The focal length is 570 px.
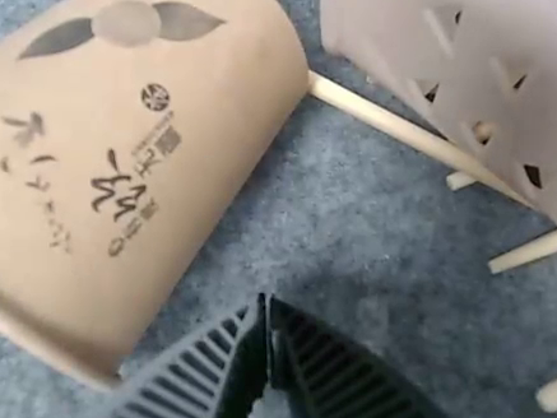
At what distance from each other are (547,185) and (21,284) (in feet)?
0.361

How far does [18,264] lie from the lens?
99 millimetres

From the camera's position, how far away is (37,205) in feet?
0.334

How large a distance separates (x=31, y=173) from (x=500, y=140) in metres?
0.098

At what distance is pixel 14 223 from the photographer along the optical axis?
0.327 ft

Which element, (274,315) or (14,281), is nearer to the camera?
(14,281)

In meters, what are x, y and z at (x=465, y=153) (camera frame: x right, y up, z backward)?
(0.050, 0.015, -0.151)

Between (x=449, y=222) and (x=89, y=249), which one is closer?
(x=89, y=249)

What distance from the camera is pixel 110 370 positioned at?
4.58 inches

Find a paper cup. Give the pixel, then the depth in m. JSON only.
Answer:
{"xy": [101, 149], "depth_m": 0.109}

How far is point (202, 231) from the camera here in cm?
13.0

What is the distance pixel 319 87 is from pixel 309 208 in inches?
1.35

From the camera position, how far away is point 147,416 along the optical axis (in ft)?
0.290

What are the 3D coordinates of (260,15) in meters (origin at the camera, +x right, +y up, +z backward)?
(-0.004, 0.042, -0.126)

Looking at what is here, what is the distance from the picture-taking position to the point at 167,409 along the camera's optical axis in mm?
90

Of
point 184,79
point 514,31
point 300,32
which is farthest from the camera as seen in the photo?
point 300,32

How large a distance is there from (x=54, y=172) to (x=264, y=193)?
6.9 cm

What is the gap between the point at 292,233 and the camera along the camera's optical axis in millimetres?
159

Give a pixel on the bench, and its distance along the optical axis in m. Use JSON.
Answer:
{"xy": [329, 237], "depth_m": 0.158}
